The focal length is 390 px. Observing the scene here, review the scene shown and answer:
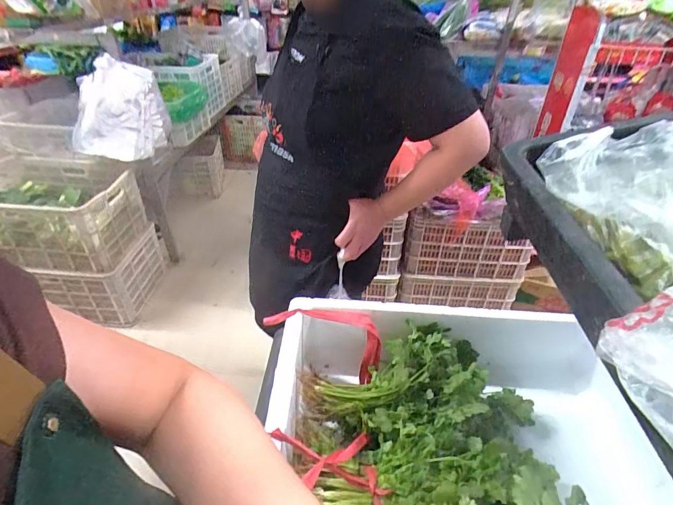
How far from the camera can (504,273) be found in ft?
5.298

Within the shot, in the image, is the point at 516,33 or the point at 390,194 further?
the point at 516,33

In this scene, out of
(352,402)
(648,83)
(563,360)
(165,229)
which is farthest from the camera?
(165,229)

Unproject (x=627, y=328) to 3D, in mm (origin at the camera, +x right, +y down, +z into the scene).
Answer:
(178, 47, 238)

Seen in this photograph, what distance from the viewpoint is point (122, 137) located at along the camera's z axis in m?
1.553

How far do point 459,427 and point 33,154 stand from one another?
6.467 ft

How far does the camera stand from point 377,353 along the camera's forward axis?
71.0cm

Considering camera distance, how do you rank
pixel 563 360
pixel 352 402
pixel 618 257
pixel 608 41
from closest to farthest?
1. pixel 618 257
2. pixel 352 402
3. pixel 563 360
4. pixel 608 41

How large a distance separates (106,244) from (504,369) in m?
1.494

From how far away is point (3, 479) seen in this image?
167mm

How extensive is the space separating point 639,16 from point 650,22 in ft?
0.153

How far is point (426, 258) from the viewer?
159.8cm

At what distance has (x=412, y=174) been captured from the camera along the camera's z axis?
29.56 inches

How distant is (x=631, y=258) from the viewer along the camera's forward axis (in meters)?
0.330

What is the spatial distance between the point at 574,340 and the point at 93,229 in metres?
1.586

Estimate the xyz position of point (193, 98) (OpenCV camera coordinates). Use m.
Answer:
(-0.793, -0.854, 2.165)

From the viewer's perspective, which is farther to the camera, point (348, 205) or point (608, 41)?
point (608, 41)

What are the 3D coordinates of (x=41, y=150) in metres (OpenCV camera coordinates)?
(-1.264, -0.439, 1.673)

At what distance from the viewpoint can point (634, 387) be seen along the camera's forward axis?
232mm

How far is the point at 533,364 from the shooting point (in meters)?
0.771

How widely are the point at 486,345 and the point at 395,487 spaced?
1.116 feet

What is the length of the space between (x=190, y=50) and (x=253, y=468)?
2709 millimetres

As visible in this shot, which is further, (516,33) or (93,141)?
(93,141)
